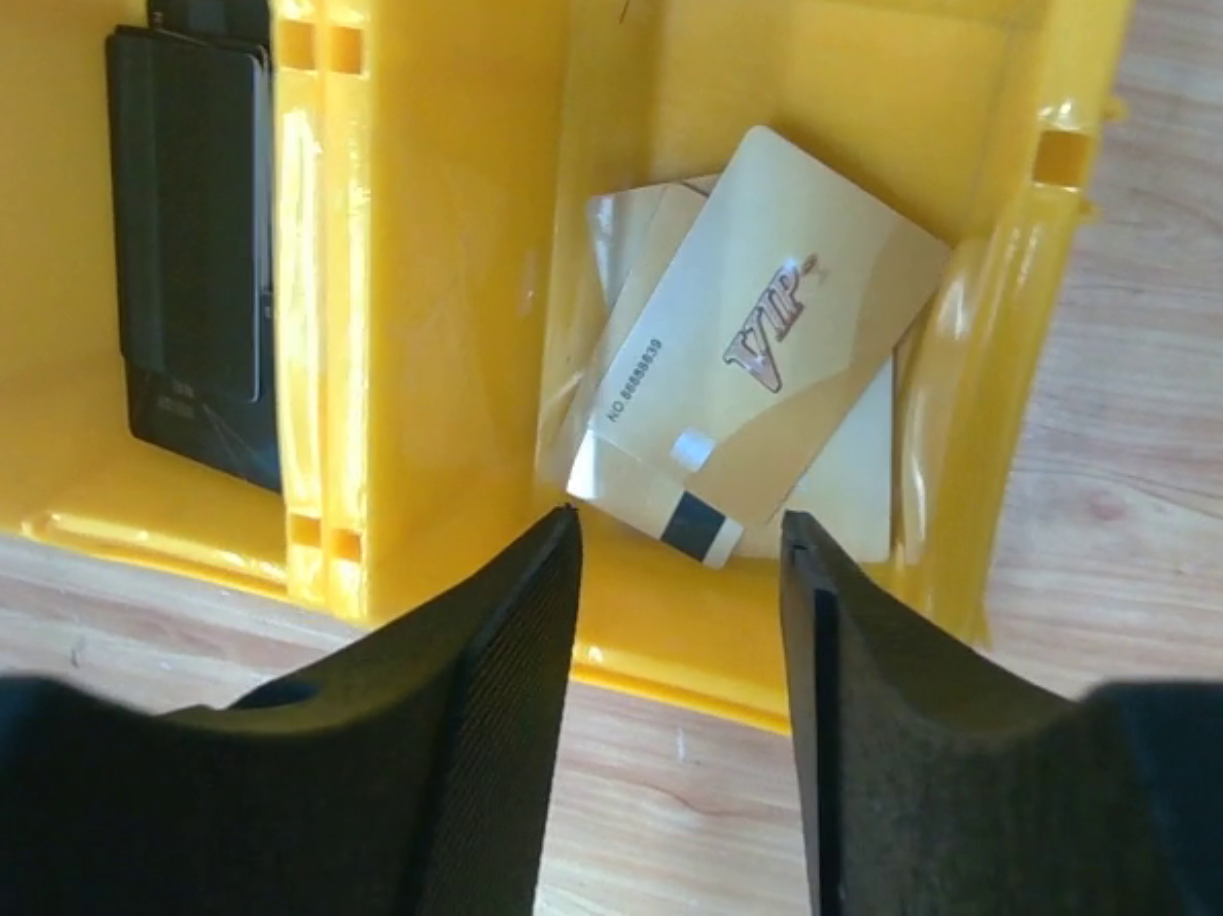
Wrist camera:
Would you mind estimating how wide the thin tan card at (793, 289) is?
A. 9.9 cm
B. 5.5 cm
B. 5.5 cm

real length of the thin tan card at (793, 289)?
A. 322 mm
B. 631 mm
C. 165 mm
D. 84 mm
D. 84 mm

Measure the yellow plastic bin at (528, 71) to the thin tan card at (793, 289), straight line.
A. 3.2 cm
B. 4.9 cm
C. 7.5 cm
C. 7.5 cm

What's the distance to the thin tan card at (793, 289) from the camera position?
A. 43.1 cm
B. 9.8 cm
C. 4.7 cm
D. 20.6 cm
D. 20.6 cm

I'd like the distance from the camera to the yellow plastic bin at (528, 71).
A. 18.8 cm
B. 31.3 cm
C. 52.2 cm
A. 18.8 cm

